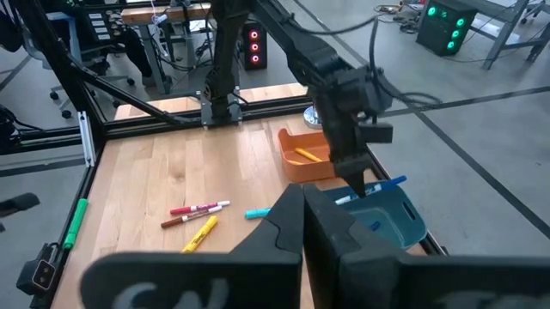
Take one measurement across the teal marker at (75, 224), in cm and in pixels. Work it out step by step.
Physical span ≈ 11.7 cm
Edges: (67, 248), (84, 199)
Apparent span = √((84 − 67)² + (248 − 199)²) = 52 px
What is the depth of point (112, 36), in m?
1.885
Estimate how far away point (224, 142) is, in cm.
80.6
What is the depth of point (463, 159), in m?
1.879
